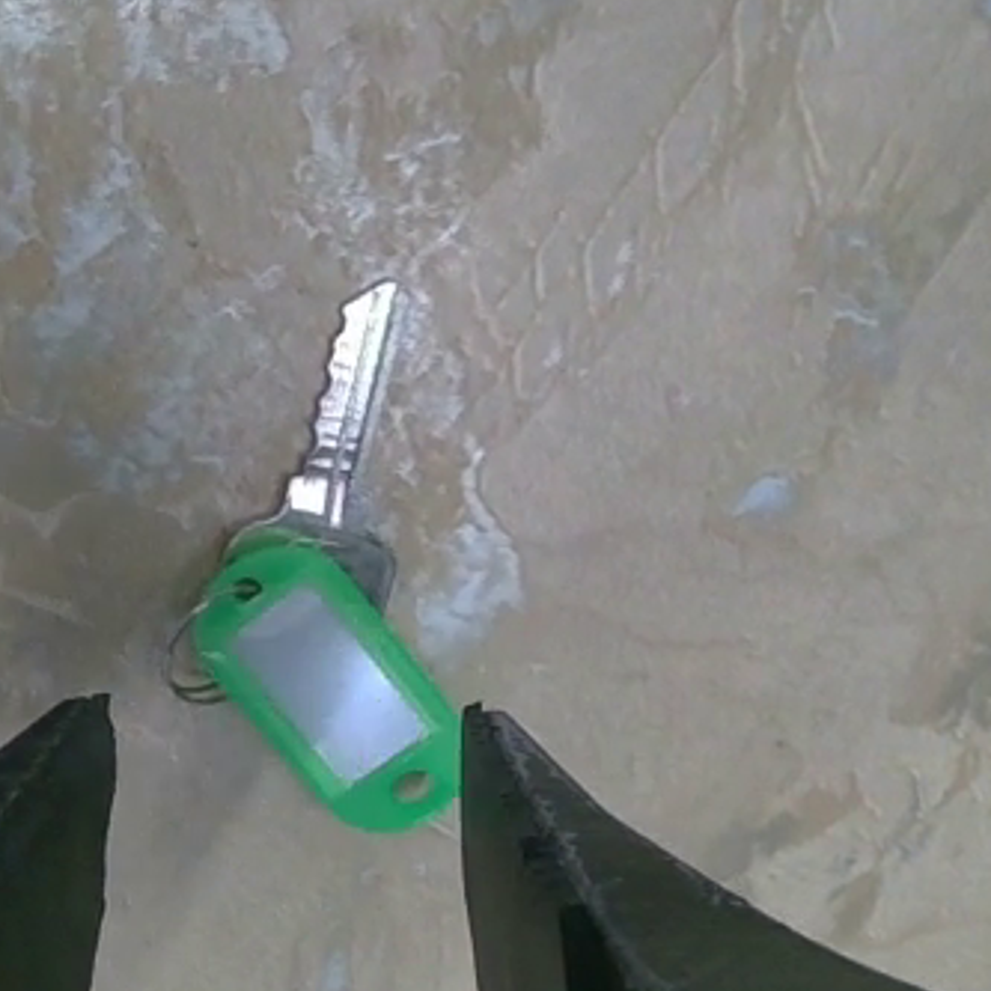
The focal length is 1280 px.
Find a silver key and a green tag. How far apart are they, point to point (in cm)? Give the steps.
Silver key: at (319, 510), depth ≈ 17.2 cm
Green tag: at (302, 653), depth ≈ 17.0 cm
Difference across the image ≈ 1.9 cm
Depth difference = 17.2 − 17.0 = 0.2 cm
Total distance = √(difference across the image² + depth difference²) = √(1.9² + 0.2²) = 1.9 cm
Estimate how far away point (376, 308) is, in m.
0.167
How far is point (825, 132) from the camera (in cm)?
17.6
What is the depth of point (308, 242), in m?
0.162
